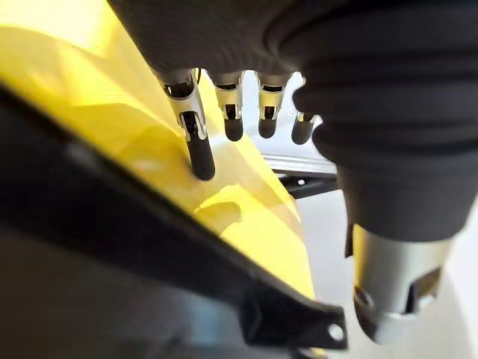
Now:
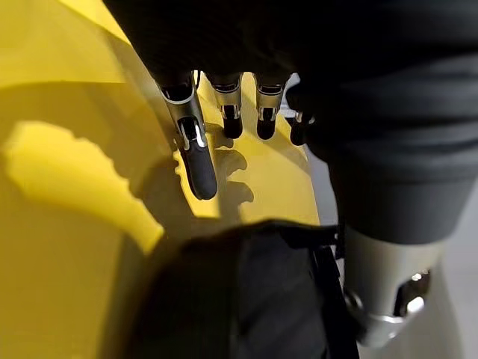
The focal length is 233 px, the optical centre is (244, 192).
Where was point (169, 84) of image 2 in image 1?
on the gripper
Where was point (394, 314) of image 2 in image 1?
on the gripper
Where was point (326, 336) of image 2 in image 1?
out of view
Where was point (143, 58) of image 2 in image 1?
on the gripper
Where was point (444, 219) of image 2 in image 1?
on the gripper
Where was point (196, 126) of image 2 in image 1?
on the gripper
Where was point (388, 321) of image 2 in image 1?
on the gripper
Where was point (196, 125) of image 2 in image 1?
on the gripper
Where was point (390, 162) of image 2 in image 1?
on the gripper
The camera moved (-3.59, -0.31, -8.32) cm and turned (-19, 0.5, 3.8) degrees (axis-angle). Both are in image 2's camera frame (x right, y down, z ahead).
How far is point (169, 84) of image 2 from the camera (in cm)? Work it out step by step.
In image 1: it moves with the camera, so can't triangulate
Estimated depth ≈ 9.7 cm
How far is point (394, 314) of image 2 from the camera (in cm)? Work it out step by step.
In image 1: it moves with the camera, so can't triangulate
Estimated depth ≈ 8.2 cm
